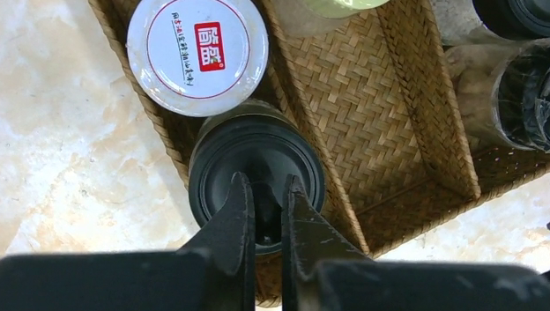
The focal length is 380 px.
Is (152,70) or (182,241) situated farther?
(152,70)

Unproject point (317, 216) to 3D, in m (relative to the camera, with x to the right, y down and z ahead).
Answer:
(0.011, 0.016, 0.103)

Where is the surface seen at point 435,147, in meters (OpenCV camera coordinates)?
(0.116, -0.006, 0.277)

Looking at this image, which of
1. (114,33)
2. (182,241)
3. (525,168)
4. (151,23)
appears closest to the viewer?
(182,241)

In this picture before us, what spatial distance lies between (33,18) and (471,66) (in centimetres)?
27.7

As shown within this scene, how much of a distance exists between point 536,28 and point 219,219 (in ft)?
0.576

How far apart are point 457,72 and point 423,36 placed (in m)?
0.038

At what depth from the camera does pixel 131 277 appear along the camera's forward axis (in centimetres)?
3.8

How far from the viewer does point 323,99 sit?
0.918 ft

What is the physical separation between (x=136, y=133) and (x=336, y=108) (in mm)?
145

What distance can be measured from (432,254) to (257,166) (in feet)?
0.782

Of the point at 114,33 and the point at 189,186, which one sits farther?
the point at 114,33

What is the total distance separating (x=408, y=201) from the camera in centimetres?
29.7

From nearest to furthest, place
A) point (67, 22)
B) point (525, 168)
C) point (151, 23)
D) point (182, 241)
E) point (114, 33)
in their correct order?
point (182, 241), point (151, 23), point (114, 33), point (67, 22), point (525, 168)

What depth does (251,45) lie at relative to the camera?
16.7 centimetres

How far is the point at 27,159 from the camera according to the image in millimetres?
254

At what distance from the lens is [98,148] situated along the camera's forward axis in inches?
10.27

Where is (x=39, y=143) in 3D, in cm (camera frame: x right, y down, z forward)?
(-15.9, -0.8, 25.3)

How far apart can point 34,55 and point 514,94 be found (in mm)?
285

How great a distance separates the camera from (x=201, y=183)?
0.163 metres

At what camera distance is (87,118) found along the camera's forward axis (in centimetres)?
25.5

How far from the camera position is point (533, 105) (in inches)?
7.37

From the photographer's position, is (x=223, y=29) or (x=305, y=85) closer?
(x=223, y=29)
